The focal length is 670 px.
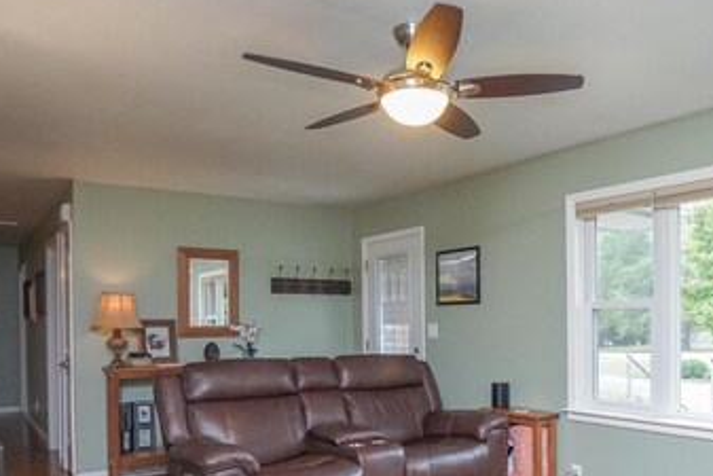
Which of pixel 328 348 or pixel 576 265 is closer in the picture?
pixel 576 265

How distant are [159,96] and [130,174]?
6.46ft

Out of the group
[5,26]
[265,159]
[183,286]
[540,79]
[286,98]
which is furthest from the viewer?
[183,286]

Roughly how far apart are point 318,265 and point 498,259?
2.26 meters

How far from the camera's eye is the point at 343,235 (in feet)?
22.2

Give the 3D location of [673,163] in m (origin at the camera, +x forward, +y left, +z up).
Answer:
(3.59, -1.78, 0.42)

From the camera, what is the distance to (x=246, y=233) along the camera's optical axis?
6337 mm

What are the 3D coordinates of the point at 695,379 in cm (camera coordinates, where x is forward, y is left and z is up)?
(348, -191, -79)

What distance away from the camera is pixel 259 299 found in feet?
20.7

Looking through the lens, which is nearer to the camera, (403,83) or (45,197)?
(403,83)

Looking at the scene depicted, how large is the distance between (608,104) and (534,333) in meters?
1.69

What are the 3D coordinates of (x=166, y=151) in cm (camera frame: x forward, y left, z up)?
(472, 119, 53)

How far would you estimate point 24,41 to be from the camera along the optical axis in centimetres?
302

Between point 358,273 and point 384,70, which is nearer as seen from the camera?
point 384,70

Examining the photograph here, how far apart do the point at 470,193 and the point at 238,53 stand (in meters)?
2.53

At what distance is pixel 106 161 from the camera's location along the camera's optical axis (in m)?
5.06

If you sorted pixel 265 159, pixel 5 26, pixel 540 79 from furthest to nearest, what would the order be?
pixel 265 159 > pixel 5 26 > pixel 540 79

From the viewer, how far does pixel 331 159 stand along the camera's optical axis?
4.81 metres

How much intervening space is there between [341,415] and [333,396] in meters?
0.14

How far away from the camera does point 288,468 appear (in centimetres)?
356

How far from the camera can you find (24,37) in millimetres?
2982

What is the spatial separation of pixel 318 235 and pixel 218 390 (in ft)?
9.13

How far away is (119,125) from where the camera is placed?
13.7 feet
